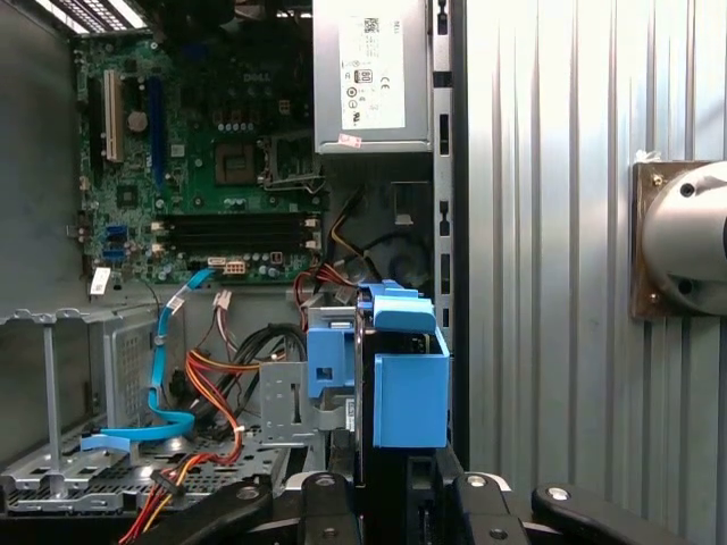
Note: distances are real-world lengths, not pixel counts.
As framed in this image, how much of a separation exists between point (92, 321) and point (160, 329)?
8.4 cm

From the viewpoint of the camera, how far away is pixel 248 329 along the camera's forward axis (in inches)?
18.19

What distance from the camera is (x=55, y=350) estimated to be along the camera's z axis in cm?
31.7

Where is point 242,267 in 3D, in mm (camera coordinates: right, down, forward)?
(-118, -11, 437)

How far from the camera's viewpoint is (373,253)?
1.495 feet

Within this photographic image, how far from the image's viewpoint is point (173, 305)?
402 mm

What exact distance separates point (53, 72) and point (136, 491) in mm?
381

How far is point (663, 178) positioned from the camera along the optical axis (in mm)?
450

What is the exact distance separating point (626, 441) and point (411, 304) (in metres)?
0.47

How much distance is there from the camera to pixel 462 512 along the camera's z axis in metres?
0.10

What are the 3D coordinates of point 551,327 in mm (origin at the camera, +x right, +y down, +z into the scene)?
(197, 51, 469)

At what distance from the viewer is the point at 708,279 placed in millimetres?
397

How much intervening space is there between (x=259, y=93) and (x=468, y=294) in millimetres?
293

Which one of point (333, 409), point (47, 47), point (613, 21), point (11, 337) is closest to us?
point (333, 409)

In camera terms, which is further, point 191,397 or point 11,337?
point 191,397

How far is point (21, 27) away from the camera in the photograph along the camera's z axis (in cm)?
38.0

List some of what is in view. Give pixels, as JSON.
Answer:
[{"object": "orange cables", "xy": [216, 393]}]

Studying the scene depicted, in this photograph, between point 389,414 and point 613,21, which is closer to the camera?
point 389,414
